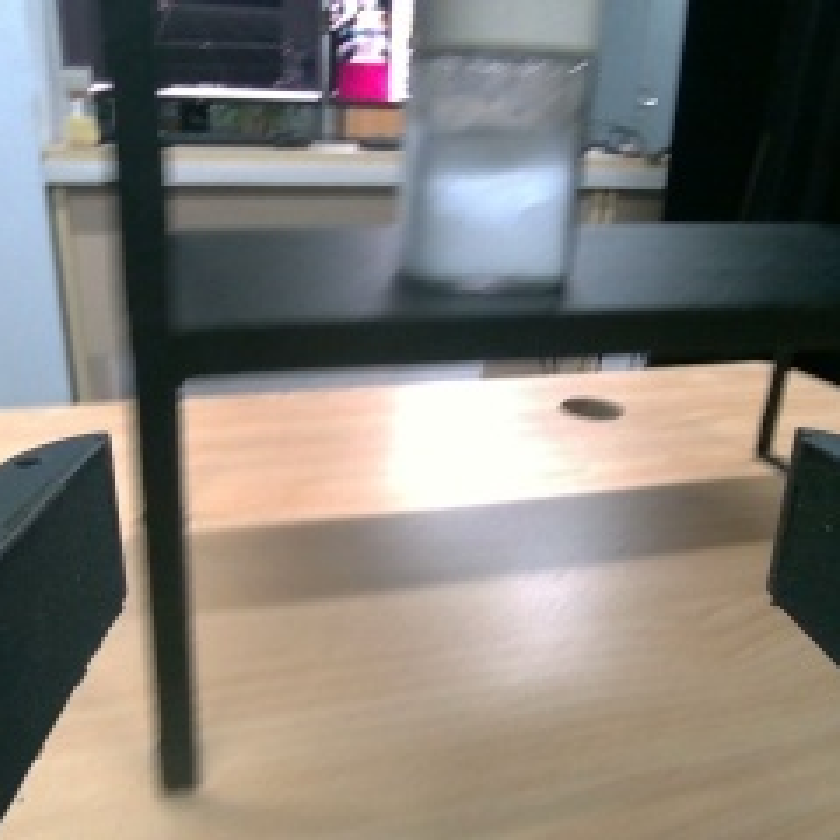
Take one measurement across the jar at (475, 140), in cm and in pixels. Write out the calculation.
Physical size ≈ 5.6 cm
Endpoints: (408, 134), (579, 151)
Size in the image = √((579 − 408)² + (151 − 134)²) = 172 px
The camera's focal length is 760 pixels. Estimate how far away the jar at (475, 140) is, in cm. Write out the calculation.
Depth = focal length × physical size ÷ size in the image = 760 × 5.6 ÷ 172 = 24.7 cm
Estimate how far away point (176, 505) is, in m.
0.22
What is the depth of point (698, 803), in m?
0.25
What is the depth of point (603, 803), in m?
0.25
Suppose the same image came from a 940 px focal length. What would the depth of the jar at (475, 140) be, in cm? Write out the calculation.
Depth = focal length × physical size ÷ size in the image = 940 × 5.6 ÷ 172 = 30.6 cm
